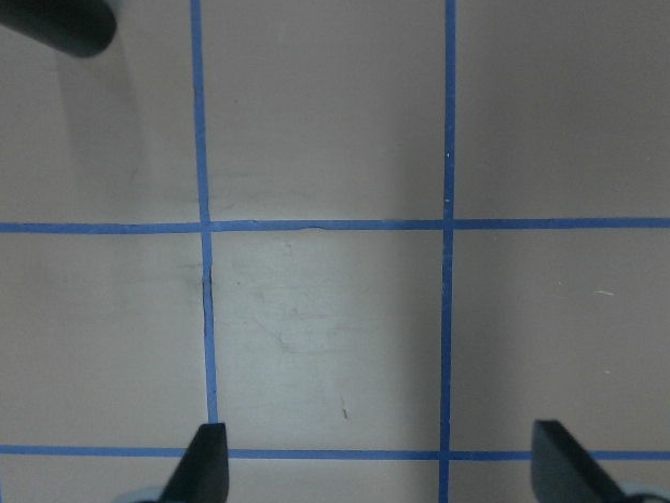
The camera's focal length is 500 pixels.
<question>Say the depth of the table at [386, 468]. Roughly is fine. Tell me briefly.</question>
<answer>The table at [386, 468] is at a depth of 52 centimetres.</answer>
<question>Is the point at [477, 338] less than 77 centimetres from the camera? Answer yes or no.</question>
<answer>yes</answer>
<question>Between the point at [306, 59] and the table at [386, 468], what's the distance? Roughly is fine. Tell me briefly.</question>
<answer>The distance from the point at [306, 59] to the table at [386, 468] is 42 centimetres.</answer>
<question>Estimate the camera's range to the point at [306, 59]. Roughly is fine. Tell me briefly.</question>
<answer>Seen from the camera, the point at [306, 59] lies at a depth of 48 centimetres.</answer>
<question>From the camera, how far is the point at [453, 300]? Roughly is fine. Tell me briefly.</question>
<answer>Seen from the camera, the point at [453, 300] lies at a depth of 50 centimetres.</answer>
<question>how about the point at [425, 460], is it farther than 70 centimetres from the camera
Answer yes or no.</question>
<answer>no</answer>
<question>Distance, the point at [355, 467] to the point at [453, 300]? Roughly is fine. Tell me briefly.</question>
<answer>The point at [355, 467] and the point at [453, 300] sit about 20 centimetres from each other.</answer>
